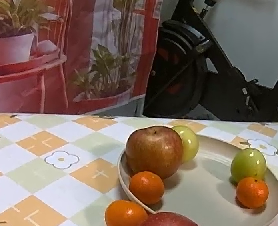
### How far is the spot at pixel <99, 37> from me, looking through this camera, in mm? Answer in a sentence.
From where the picture was taken, the spot at pixel <99, 37> is about 1104 millimetres away.

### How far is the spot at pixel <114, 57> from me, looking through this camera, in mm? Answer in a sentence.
From where the picture was taken, the spot at pixel <114, 57> is about 1207 millimetres away.

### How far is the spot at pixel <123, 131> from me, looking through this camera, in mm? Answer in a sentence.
From where the picture was taken, the spot at pixel <123, 131> is about 470 millimetres away.

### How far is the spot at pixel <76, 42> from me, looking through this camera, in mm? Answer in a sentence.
From where the picture was taken, the spot at pixel <76, 42> is about 1024 millimetres away.

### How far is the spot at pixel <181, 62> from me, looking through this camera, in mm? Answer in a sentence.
From where the picture was taken, the spot at pixel <181, 62> is about 1398 millimetres away.

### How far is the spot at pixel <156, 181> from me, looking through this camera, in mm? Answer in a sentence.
From where the picture was taken, the spot at pixel <156, 181> is about 302 millimetres away.

